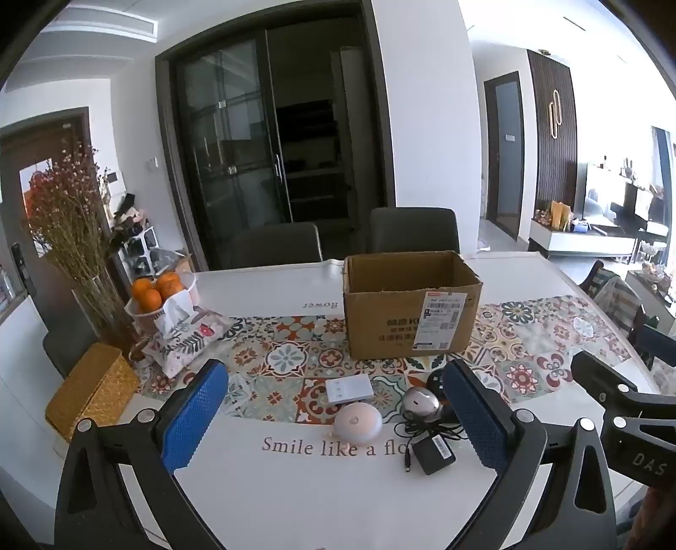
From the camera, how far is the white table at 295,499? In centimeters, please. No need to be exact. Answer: 27 centimeters or so.
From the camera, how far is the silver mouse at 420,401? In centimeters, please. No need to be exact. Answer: 36 centimeters or so.
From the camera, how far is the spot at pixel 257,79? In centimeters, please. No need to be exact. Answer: 125 centimeters or so.
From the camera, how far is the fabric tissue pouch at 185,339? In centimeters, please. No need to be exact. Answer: 50 centimeters or so.
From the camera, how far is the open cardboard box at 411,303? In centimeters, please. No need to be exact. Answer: 40 centimeters or so.
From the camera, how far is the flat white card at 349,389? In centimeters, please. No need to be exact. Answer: 41 centimeters or so.
